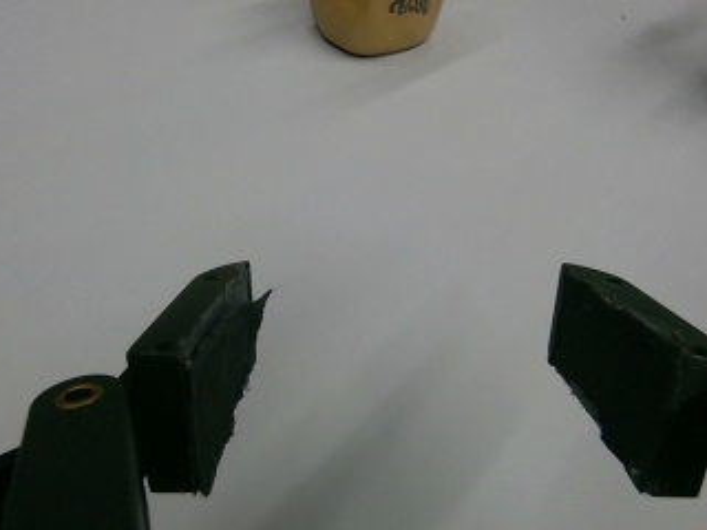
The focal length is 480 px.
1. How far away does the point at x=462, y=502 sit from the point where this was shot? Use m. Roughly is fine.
0.15 m.
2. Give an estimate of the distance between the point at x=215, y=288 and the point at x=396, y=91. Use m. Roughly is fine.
0.23 m.
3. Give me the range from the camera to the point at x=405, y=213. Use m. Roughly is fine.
0.23 m.
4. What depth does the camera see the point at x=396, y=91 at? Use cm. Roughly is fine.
29 cm.
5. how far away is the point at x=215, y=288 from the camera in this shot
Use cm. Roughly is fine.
9 cm.
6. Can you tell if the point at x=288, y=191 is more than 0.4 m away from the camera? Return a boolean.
False
